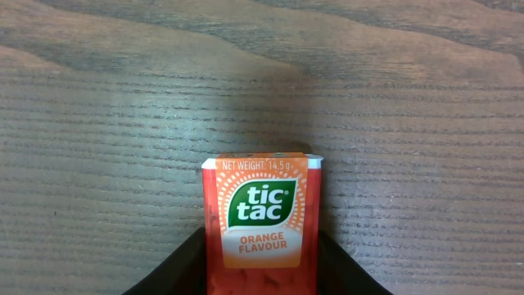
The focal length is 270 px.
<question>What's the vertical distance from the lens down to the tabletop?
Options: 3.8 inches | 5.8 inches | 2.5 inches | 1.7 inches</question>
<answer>3.8 inches</answer>
